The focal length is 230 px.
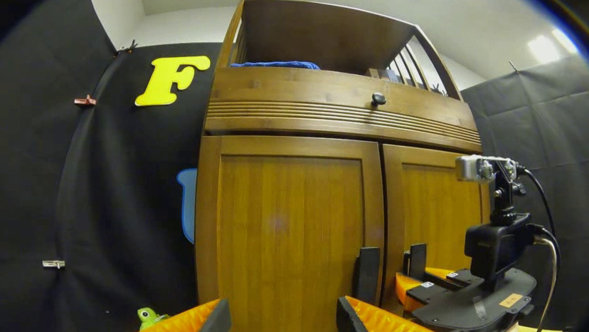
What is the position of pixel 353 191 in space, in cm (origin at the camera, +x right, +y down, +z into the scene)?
(9.0, 4.2, 33.3)

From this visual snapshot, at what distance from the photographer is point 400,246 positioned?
1.028ft

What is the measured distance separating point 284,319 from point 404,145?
0.38 meters

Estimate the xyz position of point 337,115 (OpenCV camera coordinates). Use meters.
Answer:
(0.071, -0.095, 0.364)

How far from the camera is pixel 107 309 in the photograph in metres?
0.46

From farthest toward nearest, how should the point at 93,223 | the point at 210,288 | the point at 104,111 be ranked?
the point at 104,111, the point at 93,223, the point at 210,288

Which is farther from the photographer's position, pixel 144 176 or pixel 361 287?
pixel 144 176

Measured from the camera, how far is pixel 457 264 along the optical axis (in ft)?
1.02

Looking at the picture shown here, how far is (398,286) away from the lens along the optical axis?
0.26 meters

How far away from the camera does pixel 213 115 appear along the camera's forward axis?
0.34m

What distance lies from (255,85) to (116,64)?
974 millimetres

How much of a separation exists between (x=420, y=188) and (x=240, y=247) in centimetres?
31.0

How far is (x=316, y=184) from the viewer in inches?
12.94

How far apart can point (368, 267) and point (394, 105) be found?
324 millimetres

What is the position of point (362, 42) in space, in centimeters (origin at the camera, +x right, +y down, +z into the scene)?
(25.0, -51.7, 69.1)

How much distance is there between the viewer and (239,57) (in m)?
0.59

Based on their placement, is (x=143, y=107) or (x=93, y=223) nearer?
(x=93, y=223)

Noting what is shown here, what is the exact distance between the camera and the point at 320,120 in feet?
1.17

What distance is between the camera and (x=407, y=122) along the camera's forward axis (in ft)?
1.25

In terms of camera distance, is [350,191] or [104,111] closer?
[350,191]

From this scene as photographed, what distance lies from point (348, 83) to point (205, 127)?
26.8 cm

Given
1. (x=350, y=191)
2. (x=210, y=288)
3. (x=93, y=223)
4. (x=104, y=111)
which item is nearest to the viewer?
(x=210, y=288)

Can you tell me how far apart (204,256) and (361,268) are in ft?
0.71
